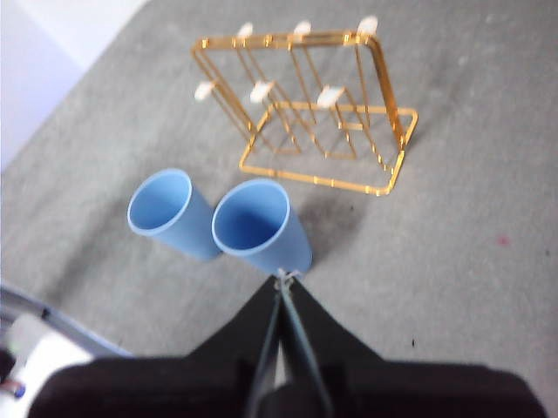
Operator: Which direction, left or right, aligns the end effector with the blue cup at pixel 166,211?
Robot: Left.
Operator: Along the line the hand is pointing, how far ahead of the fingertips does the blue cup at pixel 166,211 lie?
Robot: 13.6 in.
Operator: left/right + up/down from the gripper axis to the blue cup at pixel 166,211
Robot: Left: 5.9 in and down: 4.4 in.
